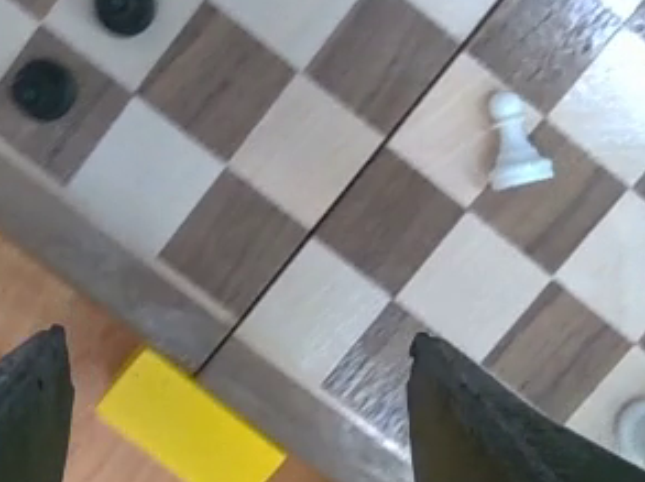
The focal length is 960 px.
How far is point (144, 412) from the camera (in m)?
0.26
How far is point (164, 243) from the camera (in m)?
0.25
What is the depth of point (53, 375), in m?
0.13
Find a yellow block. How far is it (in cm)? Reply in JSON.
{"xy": [164, 412], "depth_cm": 26.3}
